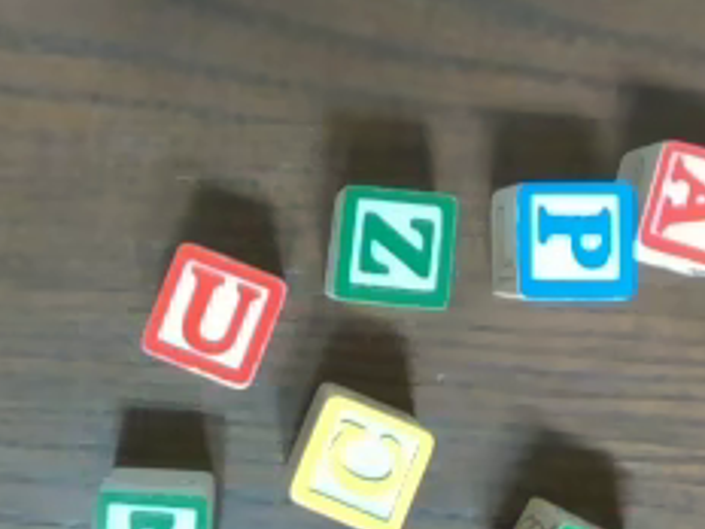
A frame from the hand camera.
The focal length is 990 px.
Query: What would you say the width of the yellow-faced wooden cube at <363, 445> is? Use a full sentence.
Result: The breadth of the yellow-faced wooden cube at <363, 445> is about 0.033 meters.
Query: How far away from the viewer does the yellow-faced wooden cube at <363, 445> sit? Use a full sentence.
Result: The yellow-faced wooden cube at <363, 445> sits 0.254 meters from the camera.
